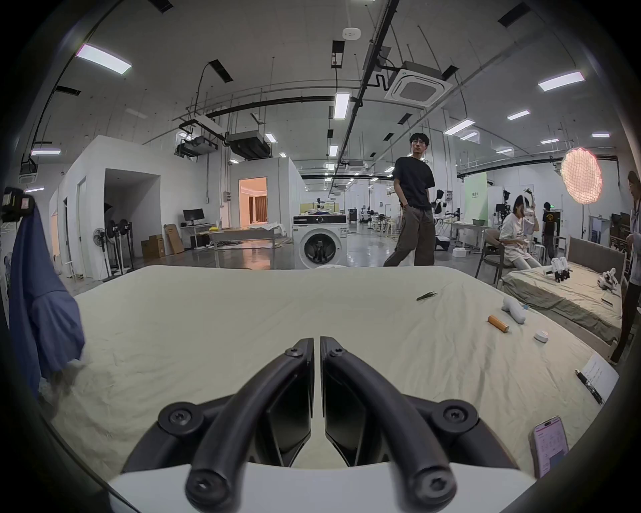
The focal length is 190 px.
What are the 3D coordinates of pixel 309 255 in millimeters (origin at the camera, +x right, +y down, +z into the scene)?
(-133, -17, 2186)

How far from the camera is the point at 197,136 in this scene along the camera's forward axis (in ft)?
14.54

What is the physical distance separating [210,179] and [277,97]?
3.67 metres

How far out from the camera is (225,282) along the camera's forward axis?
759 millimetres

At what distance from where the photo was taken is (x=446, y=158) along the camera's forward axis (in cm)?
540.5

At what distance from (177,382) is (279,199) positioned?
6.92 m

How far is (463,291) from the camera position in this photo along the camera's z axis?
0.60 m

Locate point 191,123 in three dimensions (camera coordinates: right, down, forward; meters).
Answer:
(-3.453, -3.570, 3.459)

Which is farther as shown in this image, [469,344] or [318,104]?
[318,104]

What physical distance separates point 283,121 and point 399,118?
5.08m

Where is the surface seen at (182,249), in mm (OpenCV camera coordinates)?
(-4121, -224, 4704)

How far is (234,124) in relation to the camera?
5.43 meters

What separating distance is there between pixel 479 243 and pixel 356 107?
4.94m

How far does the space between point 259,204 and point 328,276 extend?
272.09 inches

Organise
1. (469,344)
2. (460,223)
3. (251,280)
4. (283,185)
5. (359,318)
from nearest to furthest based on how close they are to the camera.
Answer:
(469,344) < (359,318) < (251,280) < (460,223) < (283,185)

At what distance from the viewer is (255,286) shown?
0.72 meters

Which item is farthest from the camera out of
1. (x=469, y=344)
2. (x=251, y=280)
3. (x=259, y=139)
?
(x=259, y=139)

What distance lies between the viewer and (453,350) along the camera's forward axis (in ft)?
1.02

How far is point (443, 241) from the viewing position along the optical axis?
160.20 inches

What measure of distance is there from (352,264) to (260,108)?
6821 mm

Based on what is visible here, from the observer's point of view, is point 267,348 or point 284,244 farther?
point 284,244

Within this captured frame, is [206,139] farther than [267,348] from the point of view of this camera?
Yes

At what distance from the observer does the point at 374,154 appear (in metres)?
8.01
